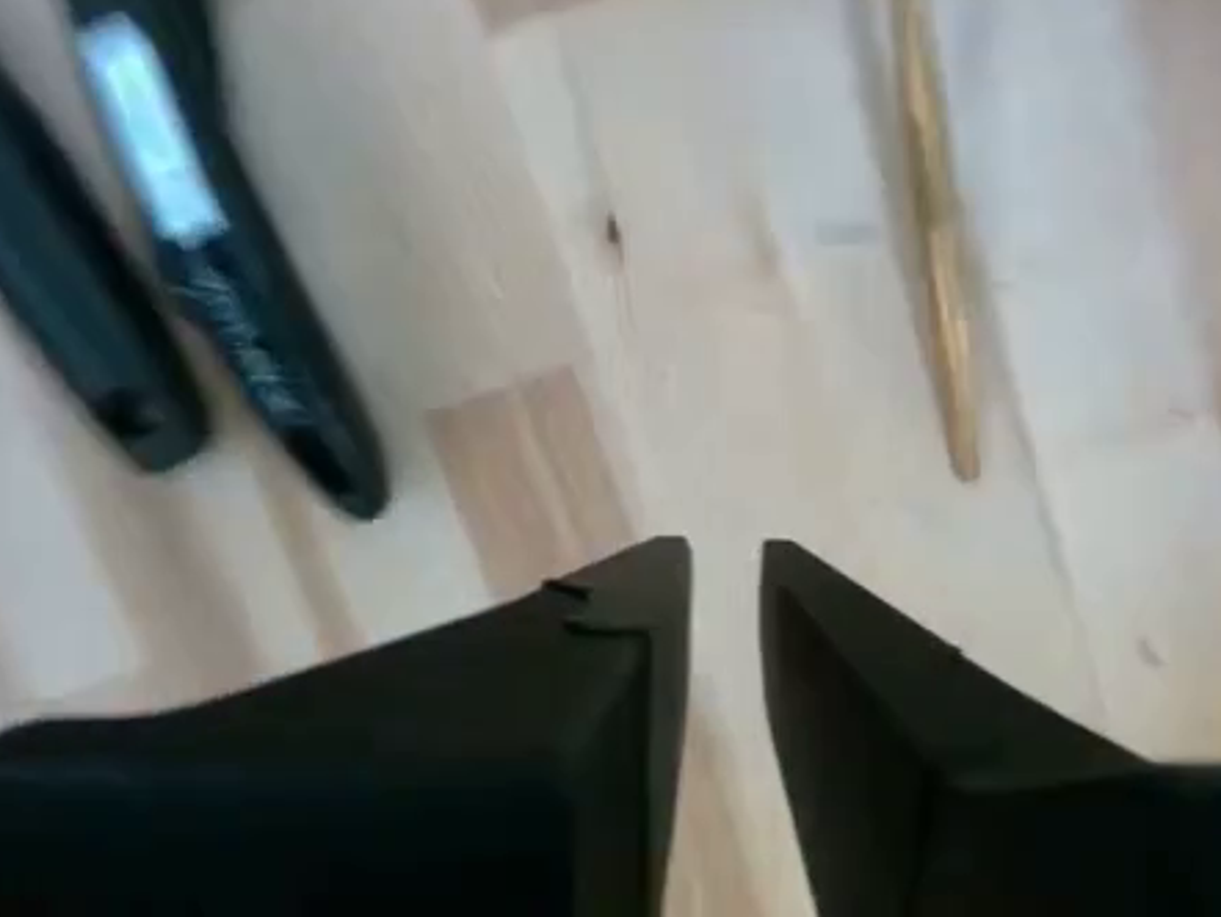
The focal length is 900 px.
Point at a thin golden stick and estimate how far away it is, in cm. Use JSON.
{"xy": [918, 59], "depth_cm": 19.1}
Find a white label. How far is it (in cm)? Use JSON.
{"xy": [131, 87], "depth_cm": 16.3}
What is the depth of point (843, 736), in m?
0.074
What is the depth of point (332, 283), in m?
0.199
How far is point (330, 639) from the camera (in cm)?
21.3
